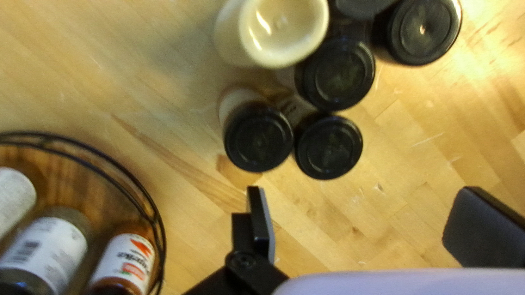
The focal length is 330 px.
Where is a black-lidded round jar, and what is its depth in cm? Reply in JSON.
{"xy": [416, 26], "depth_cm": 18.8}
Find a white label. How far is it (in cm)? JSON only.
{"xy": [47, 251], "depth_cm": 24.8}
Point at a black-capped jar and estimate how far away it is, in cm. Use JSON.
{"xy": [258, 133], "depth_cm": 20.6}
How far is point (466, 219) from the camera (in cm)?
13.7
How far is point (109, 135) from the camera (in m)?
0.309
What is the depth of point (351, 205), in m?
0.353
